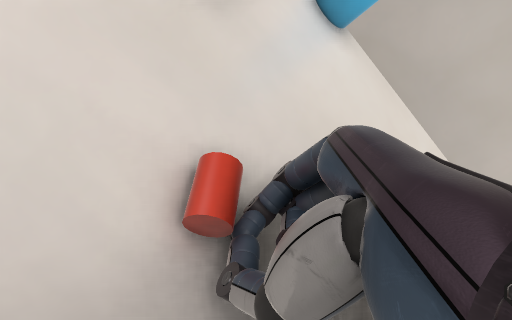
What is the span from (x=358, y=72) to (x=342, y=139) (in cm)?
30.1

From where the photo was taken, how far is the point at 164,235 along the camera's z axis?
0.431 feet

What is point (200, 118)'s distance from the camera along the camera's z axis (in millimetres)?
173

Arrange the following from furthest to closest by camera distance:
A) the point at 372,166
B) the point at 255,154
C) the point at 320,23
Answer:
the point at 320,23, the point at 255,154, the point at 372,166

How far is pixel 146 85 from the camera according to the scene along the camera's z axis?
0.16m

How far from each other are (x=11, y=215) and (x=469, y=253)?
0.403ft

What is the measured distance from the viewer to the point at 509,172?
31.87 inches

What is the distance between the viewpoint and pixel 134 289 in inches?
4.54

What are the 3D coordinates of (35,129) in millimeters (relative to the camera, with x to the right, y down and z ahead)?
(-81, -11, 115)

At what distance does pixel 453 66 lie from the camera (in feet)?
2.32

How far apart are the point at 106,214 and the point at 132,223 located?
0.01m

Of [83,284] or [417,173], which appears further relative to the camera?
[83,284]

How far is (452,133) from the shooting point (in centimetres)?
80.0

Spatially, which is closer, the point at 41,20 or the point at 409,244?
the point at 409,244

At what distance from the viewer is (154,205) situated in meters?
0.13

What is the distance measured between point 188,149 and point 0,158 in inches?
2.92

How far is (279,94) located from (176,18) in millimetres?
88

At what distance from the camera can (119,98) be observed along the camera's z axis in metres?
0.14

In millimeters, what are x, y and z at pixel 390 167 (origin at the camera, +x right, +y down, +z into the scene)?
(33, 2, 77)

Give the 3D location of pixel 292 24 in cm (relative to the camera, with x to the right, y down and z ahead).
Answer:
(3.5, -13.1, 30.5)

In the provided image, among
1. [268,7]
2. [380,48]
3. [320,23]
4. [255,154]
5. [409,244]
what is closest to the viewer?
[409,244]

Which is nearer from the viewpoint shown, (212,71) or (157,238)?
(157,238)

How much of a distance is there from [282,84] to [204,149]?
10.8 centimetres
